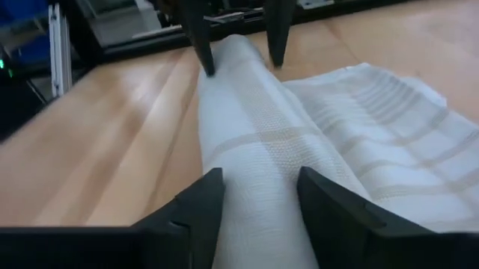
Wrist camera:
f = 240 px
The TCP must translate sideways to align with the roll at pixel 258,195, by 0.4 cm to the left.
